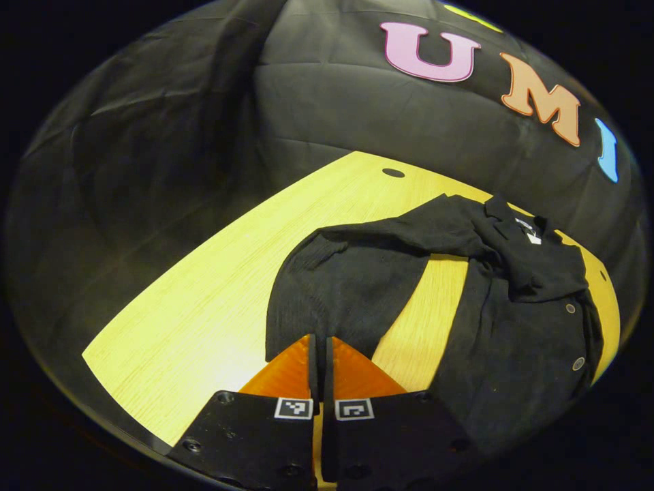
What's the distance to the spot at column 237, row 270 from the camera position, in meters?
0.184
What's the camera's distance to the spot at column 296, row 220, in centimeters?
25.1
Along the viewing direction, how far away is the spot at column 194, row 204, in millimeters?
503
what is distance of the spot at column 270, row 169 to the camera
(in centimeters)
70.8
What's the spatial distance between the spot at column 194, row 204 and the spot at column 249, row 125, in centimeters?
35.1
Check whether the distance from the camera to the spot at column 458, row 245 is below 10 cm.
nope
